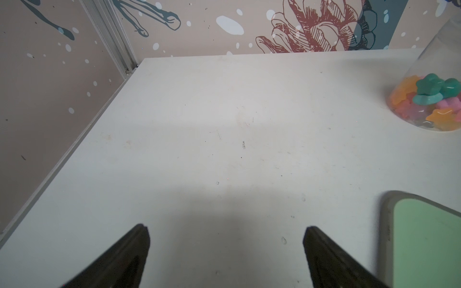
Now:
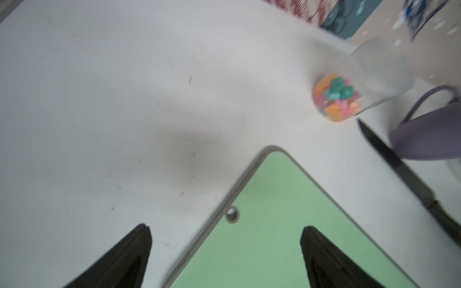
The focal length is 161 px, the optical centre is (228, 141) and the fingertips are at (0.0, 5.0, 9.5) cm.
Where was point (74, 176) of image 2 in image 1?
out of view
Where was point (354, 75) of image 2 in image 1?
[449, 66]
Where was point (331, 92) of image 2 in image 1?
[427, 96]
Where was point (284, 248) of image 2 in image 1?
out of view
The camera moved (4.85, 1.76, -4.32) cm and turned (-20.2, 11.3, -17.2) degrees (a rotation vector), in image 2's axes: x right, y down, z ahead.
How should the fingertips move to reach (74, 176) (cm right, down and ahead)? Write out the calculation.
Match in image 1: out of view, so can't triangulate
Depth ~ 17.7 cm
Right of the camera ~ -17.0 cm
Down from the camera ~ 3.6 cm
From the fingertips = (right, down, depth) - fingertips = (-17.0, 3.6, 17.7) - (0.0, 5.0, 9.5) = (-17.0, -1.4, 8.2) cm
Would closing now pinch that exact spot? no
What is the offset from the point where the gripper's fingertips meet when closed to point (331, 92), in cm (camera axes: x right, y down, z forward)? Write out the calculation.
Match in image 1: (427, 96)
Lens distortion: small
With the camera's turn undone = (427, 96) rotated by (20.2, -11.3, 17.2) degrees = (386, 98)
Disparity in x = 386 - 331 = 55 px
Pixels from centre = 386 - 228 = 158 px
Depth = (focal length * move right - pixels from centre * move ahead) / disparity = (161 * 4.85 - 158 * (-4.32)) / 55 = (780.85 - (-682.56)) / 55 = 1463.41 / 55 = 26.6 cm
Right of the camera ~ 17.1 cm
Down from the camera ~ -7.6 cm
From the fingertips = (right, down, depth) - fingertips = (17.1, -7.6, 26.6) - (0.0, 5.0, 9.5) = (17.1, -12.6, 17.1) cm
Would closing now pinch that exact spot? no
